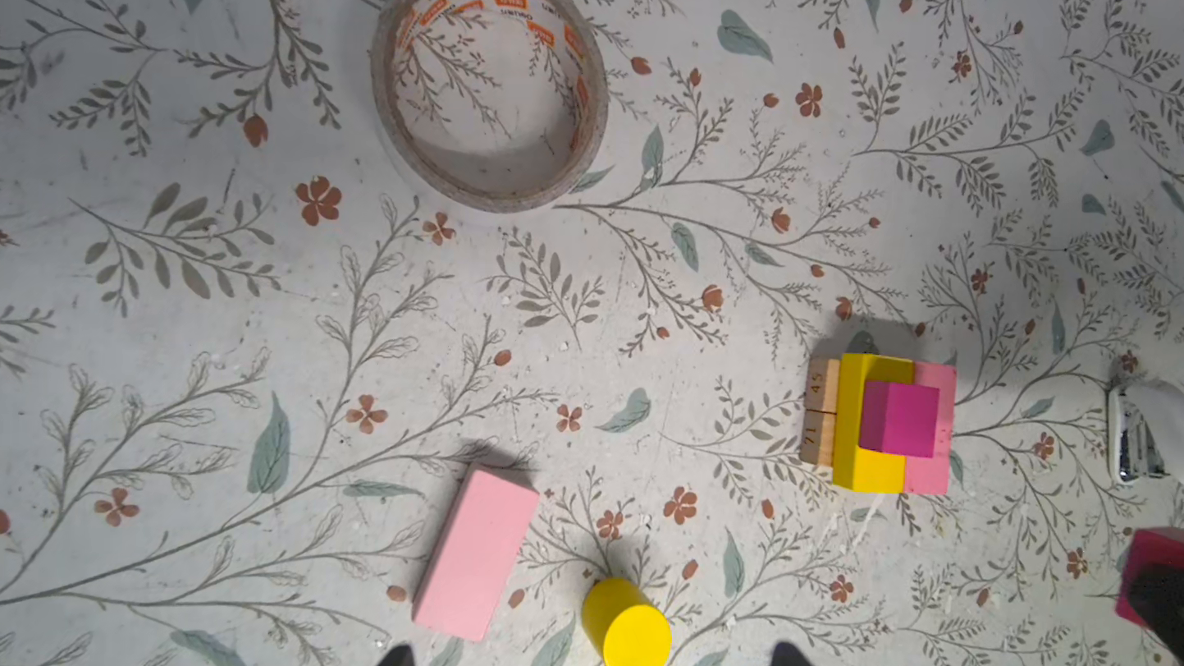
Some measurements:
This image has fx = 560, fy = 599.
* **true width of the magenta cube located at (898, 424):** 3.4 cm
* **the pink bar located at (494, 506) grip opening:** 3.1 cm
